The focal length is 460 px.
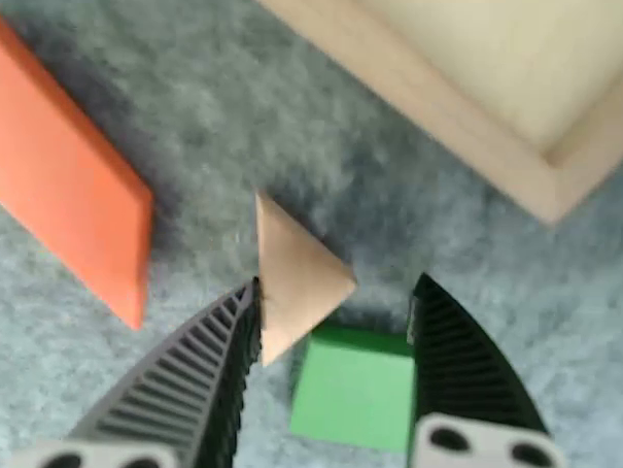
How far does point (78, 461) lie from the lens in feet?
0.23

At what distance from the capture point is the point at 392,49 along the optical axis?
0.10 metres

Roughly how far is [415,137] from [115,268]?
0.08m

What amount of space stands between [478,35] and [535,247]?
0.187 ft

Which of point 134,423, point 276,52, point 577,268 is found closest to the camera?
point 134,423

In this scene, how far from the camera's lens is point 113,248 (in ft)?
0.37

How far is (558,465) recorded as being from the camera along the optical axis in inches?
2.77

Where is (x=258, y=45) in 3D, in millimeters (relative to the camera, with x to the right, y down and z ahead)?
(-12, -41, 102)

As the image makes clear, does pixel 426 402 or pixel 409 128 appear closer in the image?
pixel 426 402

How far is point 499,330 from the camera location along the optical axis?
0.451 ft

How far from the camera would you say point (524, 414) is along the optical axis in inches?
3.27

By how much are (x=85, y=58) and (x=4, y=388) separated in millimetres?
98

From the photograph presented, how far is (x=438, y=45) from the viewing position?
0.11m

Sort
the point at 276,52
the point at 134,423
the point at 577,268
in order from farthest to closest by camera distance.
the point at 577,268 → the point at 276,52 → the point at 134,423

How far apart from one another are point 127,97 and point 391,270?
7.9cm

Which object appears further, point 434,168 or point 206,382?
point 434,168

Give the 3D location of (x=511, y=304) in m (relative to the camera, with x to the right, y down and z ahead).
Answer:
(0.057, 0.020, 0.133)

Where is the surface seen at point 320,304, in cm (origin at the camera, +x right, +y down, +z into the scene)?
(0.2, 1.9, 12.2)

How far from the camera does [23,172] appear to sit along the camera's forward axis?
10.6 cm

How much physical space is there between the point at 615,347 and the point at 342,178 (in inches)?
3.97

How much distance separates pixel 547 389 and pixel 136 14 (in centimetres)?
15.5

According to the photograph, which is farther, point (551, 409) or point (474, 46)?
point (551, 409)

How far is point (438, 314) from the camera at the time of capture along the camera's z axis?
112 mm
